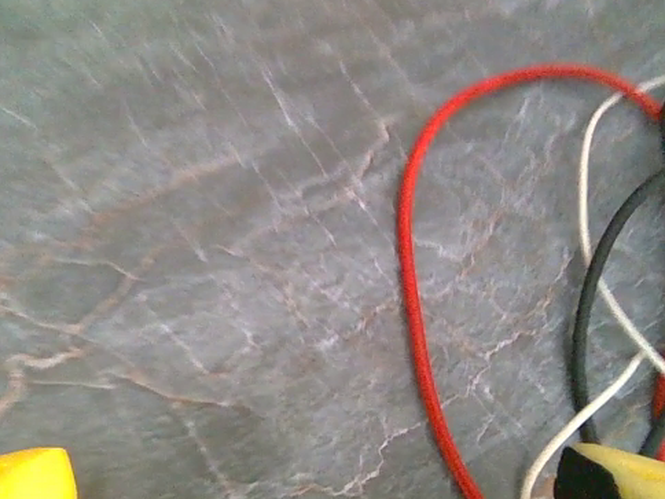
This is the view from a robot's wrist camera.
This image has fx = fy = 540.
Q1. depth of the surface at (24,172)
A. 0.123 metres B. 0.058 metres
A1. A. 0.123 metres

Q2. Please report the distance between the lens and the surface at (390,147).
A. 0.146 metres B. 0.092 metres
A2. A. 0.146 metres

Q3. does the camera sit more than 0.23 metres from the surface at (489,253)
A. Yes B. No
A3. B. No

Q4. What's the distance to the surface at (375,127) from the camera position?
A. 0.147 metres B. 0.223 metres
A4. A. 0.147 metres

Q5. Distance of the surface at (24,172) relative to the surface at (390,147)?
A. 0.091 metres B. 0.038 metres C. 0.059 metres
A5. A. 0.091 metres

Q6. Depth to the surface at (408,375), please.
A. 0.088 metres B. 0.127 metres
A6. B. 0.127 metres

